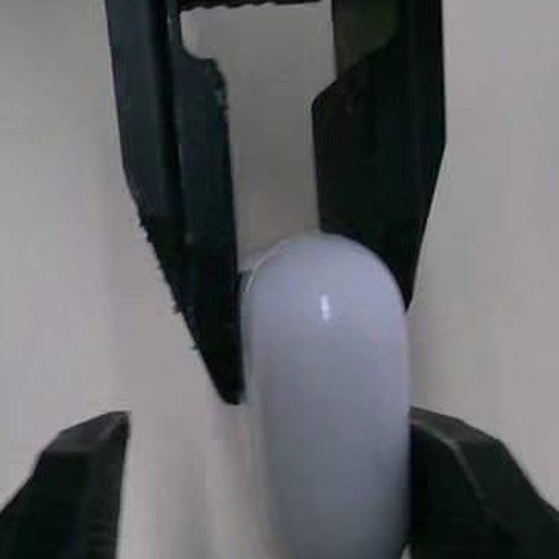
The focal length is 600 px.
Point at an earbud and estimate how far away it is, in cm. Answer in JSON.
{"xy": [320, 300], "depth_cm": 7.7}
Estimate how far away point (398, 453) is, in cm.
8.0
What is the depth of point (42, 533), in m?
0.068
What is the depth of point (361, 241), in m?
0.094
